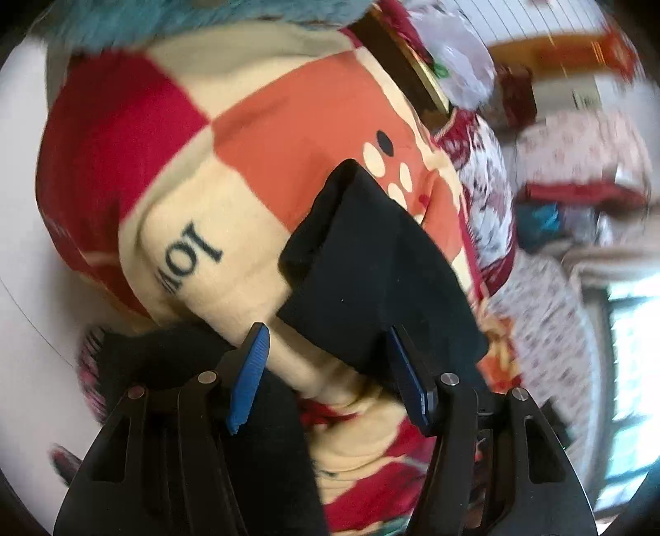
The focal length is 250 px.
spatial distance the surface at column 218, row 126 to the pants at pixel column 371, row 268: 4.8 inches
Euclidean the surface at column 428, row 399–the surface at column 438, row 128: 24.7 inches
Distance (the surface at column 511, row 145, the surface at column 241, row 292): 71.5 inches
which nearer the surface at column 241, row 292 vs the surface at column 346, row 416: the surface at column 241, row 292
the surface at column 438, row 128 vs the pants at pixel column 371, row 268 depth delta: 13.8 inches
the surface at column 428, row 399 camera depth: 2.7 inches
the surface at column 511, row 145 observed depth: 46.1 inches
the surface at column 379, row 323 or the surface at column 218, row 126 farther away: the surface at column 379, row 323
